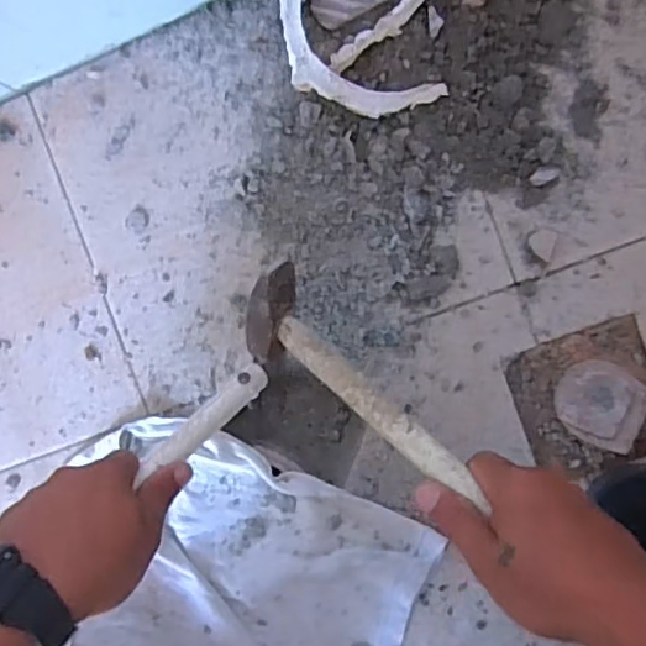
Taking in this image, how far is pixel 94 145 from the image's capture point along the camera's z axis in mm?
565

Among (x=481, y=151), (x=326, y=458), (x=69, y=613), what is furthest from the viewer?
(x=326, y=458)

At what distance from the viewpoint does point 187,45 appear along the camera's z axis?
552 mm

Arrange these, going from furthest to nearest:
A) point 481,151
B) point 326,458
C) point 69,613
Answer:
point 326,458
point 481,151
point 69,613

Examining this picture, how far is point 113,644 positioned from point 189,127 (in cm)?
39.3

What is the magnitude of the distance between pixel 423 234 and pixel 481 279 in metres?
0.055

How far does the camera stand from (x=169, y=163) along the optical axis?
0.558m

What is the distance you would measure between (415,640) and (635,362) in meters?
0.267

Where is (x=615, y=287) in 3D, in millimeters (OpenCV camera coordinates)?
(215, -26, 522)

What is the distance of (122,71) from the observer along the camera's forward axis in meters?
0.557

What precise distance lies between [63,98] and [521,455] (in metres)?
0.448

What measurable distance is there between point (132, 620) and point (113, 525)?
0.642 feet

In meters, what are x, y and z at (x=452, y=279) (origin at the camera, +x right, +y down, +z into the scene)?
(0.097, -0.032, 0.532)

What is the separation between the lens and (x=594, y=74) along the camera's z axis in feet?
1.693

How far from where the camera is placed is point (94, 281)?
56.9 centimetres

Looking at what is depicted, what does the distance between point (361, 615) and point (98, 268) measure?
0.338 meters

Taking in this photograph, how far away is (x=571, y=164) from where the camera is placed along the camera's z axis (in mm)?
518

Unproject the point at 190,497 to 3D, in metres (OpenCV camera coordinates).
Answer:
(-0.102, 0.135, 0.557)

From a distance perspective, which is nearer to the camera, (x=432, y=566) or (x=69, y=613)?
(x=69, y=613)

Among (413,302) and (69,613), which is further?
(413,302)

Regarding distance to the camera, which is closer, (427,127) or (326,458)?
(427,127)

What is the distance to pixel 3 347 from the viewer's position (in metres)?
0.583

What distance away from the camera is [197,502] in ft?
1.830
